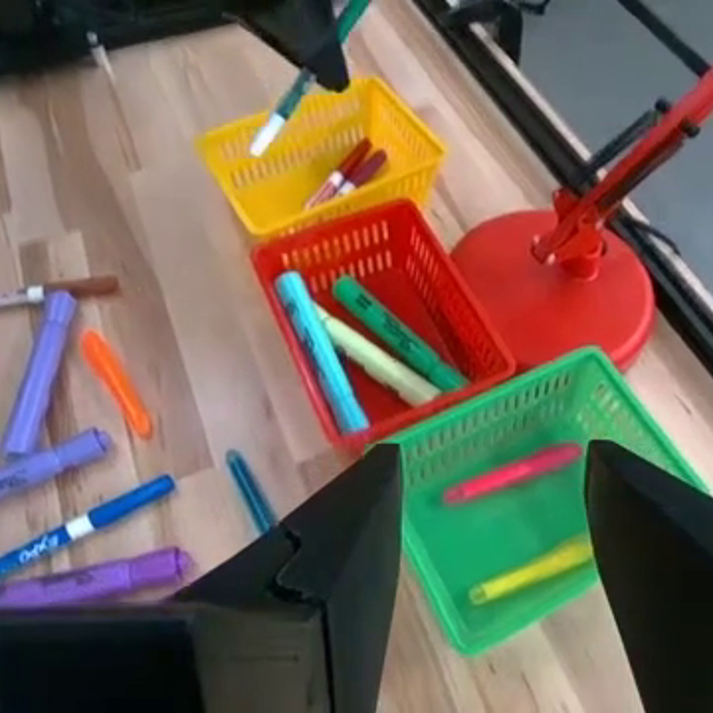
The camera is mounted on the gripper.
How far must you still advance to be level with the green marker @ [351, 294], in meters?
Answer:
Estimated 0.325 m.
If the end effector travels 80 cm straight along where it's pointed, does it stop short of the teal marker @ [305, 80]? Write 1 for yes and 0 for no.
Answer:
0
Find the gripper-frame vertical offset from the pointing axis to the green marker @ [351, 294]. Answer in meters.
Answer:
Move 0.058 m down.
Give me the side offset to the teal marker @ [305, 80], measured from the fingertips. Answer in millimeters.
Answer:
About 98 mm to the left.
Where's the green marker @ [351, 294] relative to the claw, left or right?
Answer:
Left, judging by the image.
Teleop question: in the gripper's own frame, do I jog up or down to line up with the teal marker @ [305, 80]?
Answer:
It's up in the gripper's frame.
